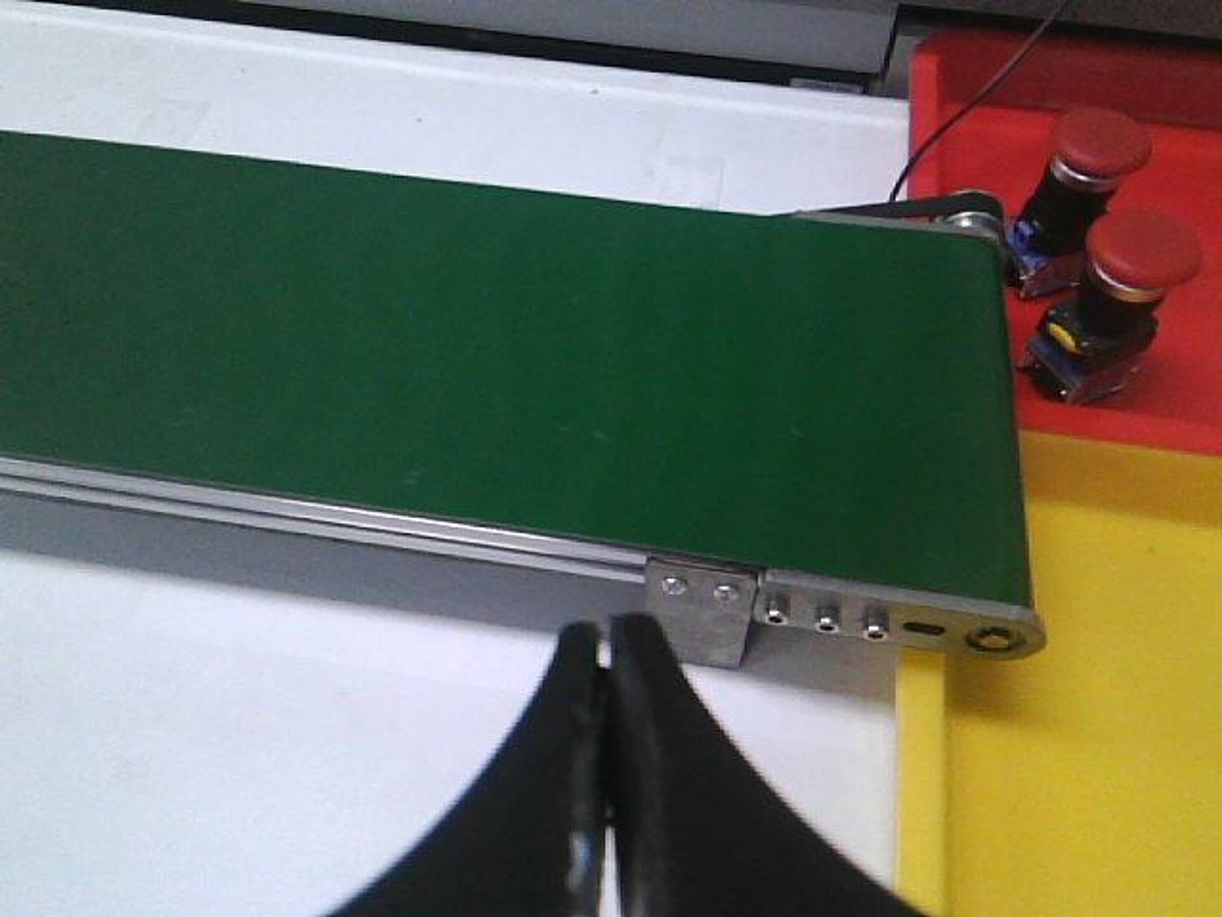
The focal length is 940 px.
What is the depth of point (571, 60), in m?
0.54
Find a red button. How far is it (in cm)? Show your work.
Pixel: (1096, 142)
Opposite edges: (1051, 142), (1150, 142)
Span in the image = 1150 - 1051 = 99 px
Actual span ≈ 3.7 cm
Distance = focal length * actual span / span in the image = 940 * 3.7 / 99 = 35.1 cm
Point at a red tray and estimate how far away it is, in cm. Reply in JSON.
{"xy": [995, 151], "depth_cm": 48.6}
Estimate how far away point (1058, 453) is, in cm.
35.0
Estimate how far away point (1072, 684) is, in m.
0.32
